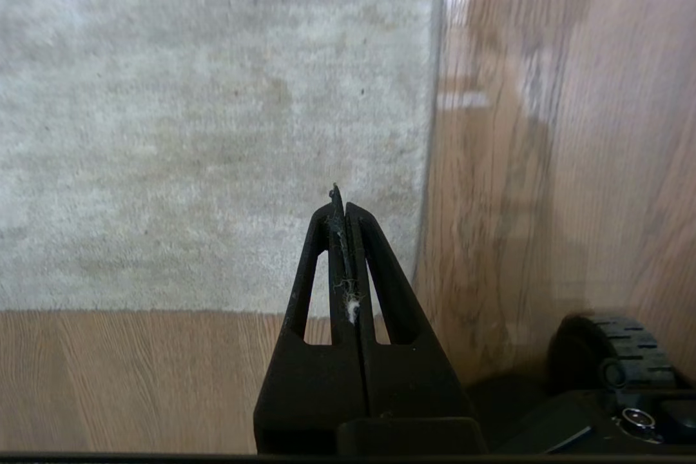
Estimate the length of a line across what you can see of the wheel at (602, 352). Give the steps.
Physical span ~ 12.8 cm
Endpoints: (548, 354), (662, 350)
Span in the image = sqrt((662 - 548)**2 + (354 - 350)**2) = 114 px
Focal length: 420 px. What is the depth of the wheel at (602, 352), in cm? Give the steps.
Distance = focal length * physical span / span in the image = 420 * 12.8 / 114 = 47.2 cm
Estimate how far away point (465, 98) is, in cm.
46.5
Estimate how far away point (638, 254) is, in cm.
51.7
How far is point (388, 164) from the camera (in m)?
0.479
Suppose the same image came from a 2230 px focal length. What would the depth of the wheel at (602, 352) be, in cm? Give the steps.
Distance = focal length * physical span / span in the image = 2230 * 12.8 / 114 = 250.4 cm
